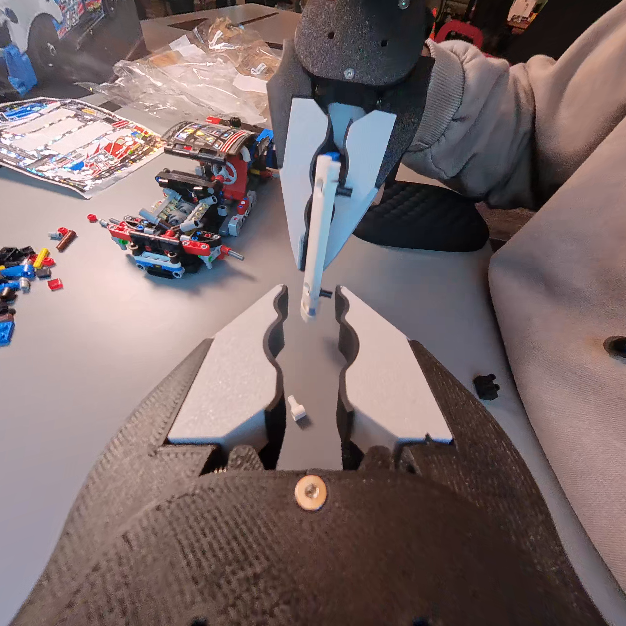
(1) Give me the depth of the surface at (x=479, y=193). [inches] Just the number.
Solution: 12.6
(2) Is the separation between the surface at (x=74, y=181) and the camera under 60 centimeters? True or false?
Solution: true
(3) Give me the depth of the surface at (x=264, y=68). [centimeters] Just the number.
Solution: 49.4
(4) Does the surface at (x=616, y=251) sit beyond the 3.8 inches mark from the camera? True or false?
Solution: true
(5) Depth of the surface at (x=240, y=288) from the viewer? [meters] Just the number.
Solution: 0.238
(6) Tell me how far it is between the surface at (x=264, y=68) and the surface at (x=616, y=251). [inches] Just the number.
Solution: 23.8
